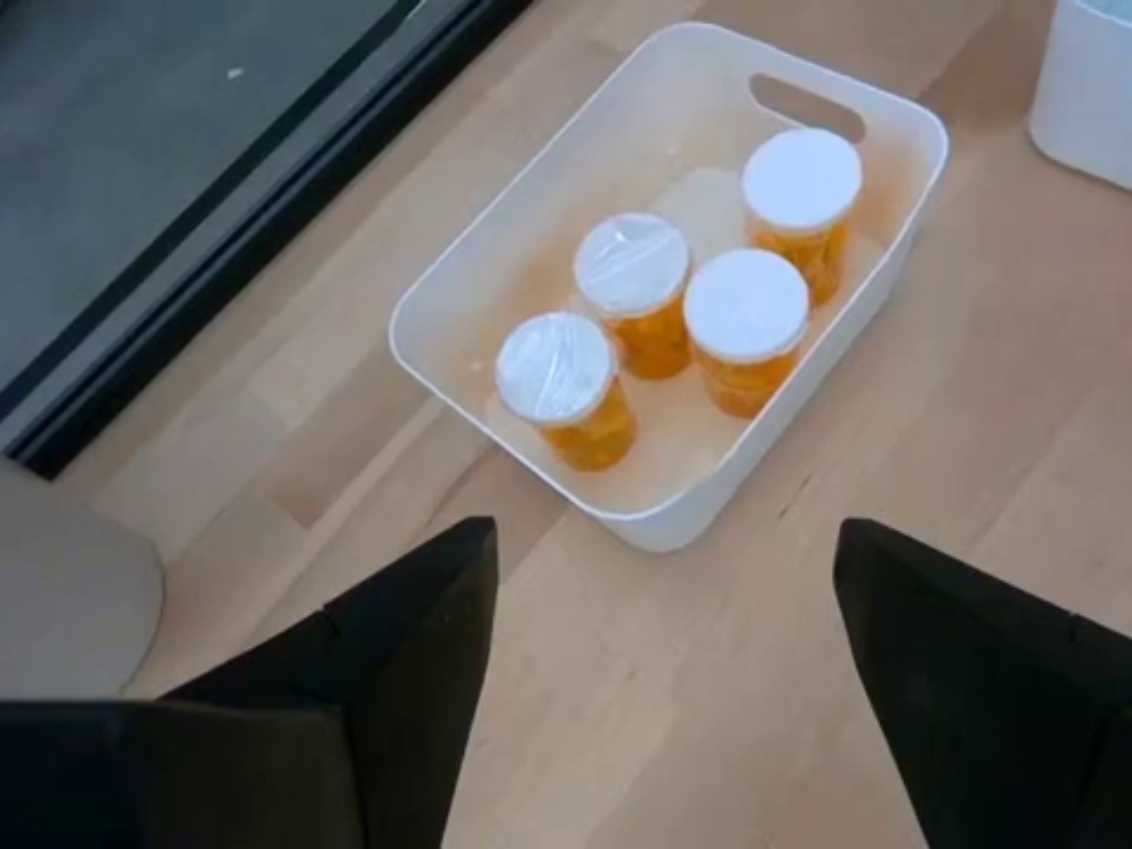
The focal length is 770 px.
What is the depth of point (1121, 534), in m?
0.29
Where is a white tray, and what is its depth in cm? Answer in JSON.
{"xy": [652, 145], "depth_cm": 36.7}
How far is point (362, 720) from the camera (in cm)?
6.3
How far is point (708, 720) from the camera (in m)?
0.30
